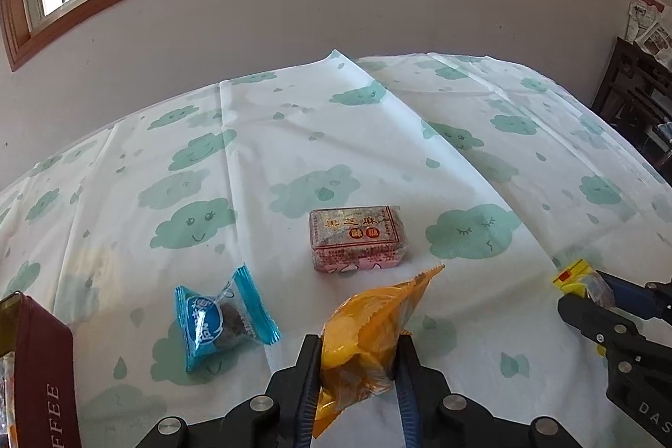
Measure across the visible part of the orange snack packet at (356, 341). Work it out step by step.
Physical size ≈ 2.7 cm
Edges: (323, 327), (394, 358)
Apparent size = √((394 - 323)² + (358 - 327)²) = 77 px
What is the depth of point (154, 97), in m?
0.771
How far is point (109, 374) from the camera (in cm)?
13.0
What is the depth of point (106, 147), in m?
0.270
